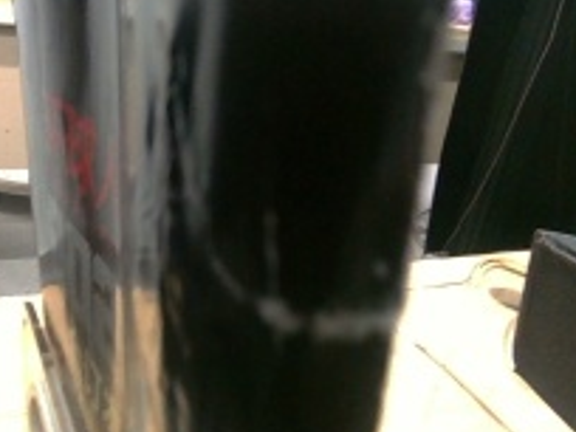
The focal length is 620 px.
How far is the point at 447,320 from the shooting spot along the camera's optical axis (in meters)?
0.571

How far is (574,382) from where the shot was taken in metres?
0.088

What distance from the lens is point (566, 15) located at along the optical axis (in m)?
1.547

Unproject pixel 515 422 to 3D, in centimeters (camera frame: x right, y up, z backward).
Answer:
(15.3, -14.3, -45.5)

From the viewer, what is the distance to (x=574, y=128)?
1.690 m

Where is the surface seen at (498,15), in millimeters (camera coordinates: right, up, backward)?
(521, 510, -1682)

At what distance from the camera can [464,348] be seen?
533mm

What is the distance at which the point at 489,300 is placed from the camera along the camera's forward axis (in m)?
0.621

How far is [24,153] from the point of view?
145.5 cm

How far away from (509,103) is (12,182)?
1.459 m

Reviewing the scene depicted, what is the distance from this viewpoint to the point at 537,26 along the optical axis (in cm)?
159.6

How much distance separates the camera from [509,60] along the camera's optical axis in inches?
65.86

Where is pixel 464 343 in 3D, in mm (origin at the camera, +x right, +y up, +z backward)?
(143, -106, -543)
